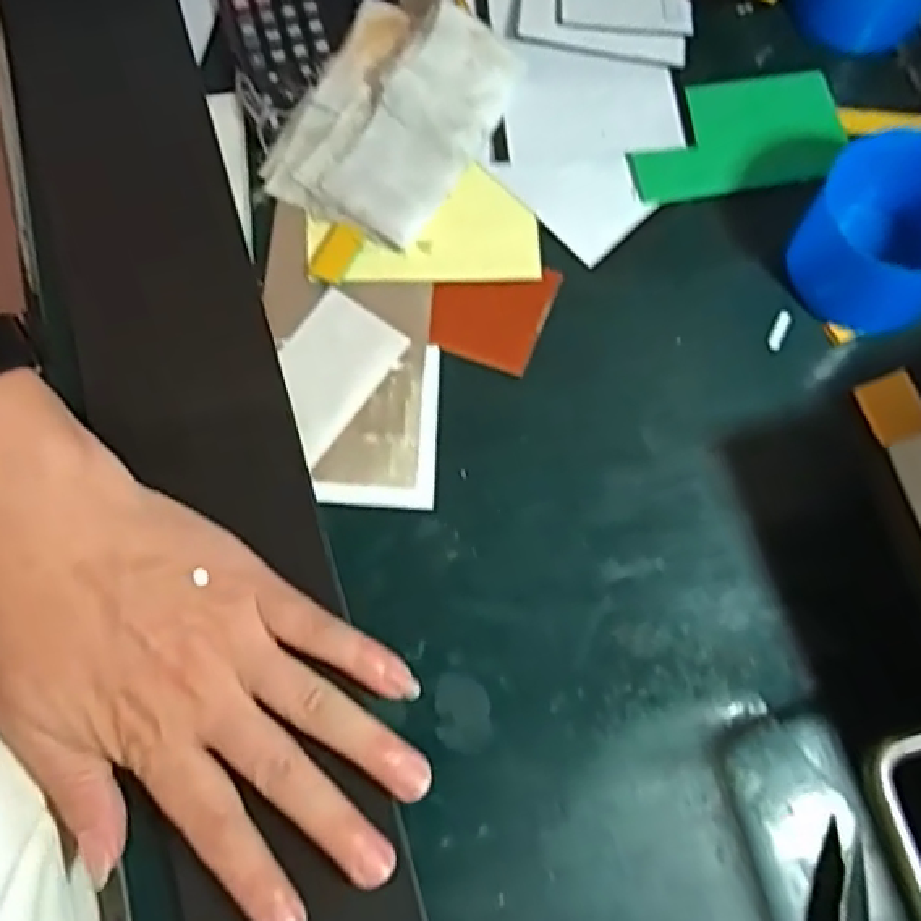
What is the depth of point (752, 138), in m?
0.403
